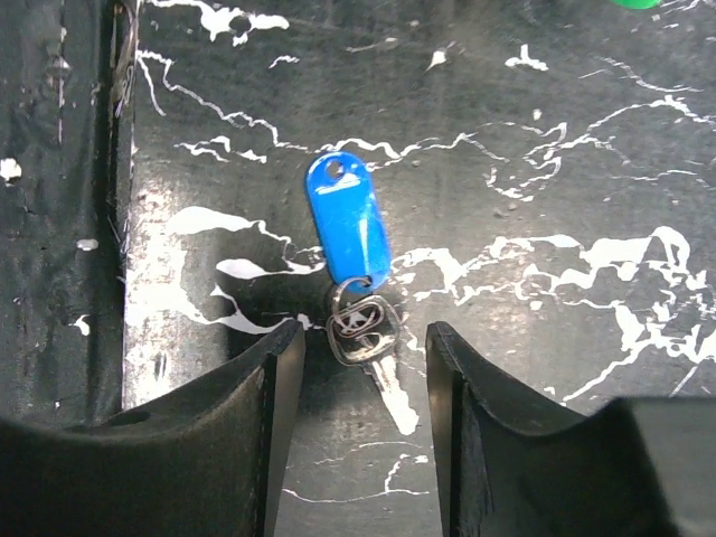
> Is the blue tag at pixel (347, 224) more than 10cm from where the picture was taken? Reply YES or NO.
YES
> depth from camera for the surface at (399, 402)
17.6cm
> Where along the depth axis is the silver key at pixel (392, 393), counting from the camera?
17.5cm
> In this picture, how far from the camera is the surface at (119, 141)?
15.5cm
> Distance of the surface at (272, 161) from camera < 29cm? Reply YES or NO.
YES
